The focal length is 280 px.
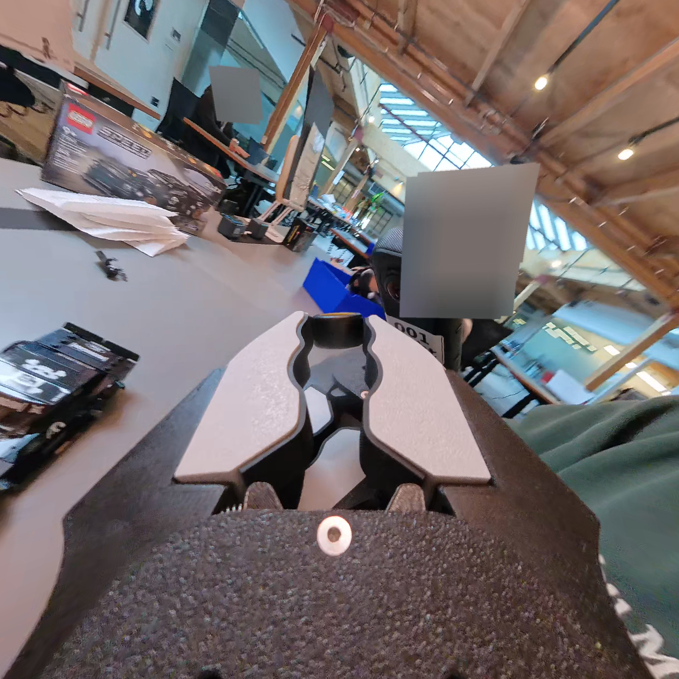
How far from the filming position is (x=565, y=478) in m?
0.241

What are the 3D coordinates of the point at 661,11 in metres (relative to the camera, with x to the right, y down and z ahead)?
(2.436, -2.481, 2.153)

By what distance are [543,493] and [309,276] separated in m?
0.875

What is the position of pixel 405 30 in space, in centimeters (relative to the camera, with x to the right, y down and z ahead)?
(87.3, -411.5, 379.0)

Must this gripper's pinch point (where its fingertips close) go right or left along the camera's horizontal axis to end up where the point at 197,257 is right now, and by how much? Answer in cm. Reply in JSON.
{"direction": "left", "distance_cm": 29.1}

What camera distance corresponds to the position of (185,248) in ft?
1.942

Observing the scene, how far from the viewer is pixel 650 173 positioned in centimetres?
345.2

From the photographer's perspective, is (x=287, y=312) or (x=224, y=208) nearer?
(x=287, y=312)

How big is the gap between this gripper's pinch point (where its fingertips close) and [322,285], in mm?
723

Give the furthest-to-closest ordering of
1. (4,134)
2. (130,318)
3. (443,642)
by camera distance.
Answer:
(4,134), (130,318), (443,642)

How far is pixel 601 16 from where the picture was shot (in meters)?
2.350

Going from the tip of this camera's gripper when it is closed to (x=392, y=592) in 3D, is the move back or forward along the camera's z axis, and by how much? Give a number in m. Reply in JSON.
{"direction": "back", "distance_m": 0.101}

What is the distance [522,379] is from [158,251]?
3.962m

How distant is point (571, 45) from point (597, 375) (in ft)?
15.309

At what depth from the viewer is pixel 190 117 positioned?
9.667 feet

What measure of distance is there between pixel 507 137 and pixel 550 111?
656mm

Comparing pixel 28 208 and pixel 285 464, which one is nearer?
pixel 285 464

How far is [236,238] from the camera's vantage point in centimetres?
88.5

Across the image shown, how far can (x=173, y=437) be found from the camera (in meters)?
0.070

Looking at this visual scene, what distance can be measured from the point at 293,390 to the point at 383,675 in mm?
58

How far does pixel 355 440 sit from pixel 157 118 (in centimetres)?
247.8

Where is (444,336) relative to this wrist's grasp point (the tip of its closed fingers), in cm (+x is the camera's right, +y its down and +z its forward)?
(5.8, 0.8, 1.1)

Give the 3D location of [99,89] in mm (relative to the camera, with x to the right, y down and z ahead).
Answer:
(-1295, -1353, 1540)

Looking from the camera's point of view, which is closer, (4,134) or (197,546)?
(197,546)

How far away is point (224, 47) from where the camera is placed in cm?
479.7

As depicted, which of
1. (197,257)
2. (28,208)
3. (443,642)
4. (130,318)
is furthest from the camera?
(197,257)

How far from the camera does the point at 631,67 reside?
261.3 cm
